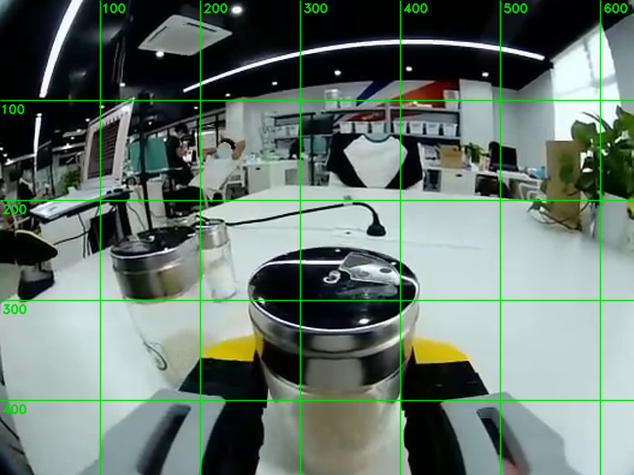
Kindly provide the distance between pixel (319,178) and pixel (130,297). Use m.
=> 4.44 m
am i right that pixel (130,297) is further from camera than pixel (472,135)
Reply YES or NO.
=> NO
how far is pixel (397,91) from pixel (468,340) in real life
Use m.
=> 5.40 m
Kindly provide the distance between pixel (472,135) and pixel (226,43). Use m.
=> 4.53 m
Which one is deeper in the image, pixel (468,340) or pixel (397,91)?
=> Pixel (397,91)
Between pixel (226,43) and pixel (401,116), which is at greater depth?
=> Pixel (401,116)
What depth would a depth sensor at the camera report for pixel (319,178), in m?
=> 4.40 m
